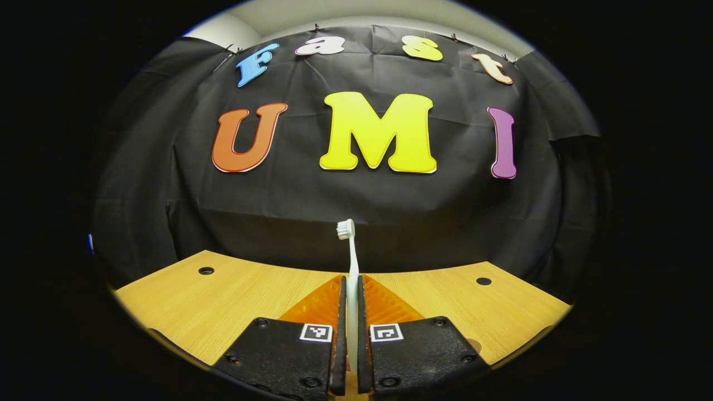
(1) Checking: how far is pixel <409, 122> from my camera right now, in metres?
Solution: 0.47 metres
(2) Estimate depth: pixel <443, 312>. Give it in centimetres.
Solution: 28 centimetres
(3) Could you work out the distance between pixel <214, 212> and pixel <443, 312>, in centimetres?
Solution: 74 centimetres
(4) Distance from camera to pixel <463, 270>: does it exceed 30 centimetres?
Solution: yes
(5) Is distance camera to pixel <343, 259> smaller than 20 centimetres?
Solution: no
